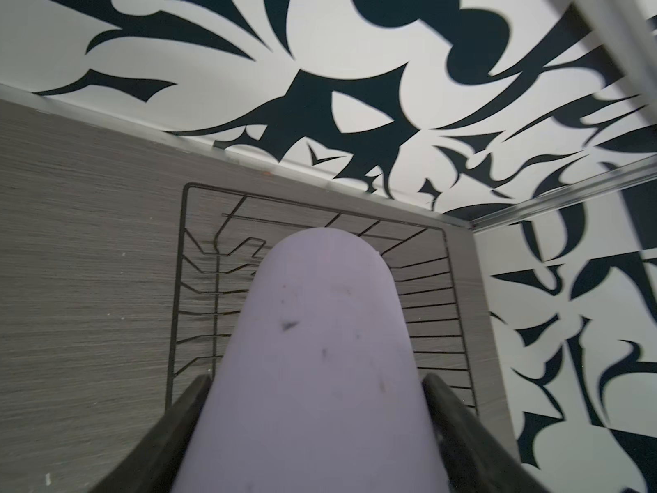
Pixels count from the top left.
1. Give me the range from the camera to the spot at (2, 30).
255 millimeters
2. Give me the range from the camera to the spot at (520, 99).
427 millimeters
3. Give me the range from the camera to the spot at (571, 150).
562 millimeters
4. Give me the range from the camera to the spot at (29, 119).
299 millimeters
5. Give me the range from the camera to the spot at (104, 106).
351 millimeters
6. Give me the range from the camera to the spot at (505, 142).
527 millimeters
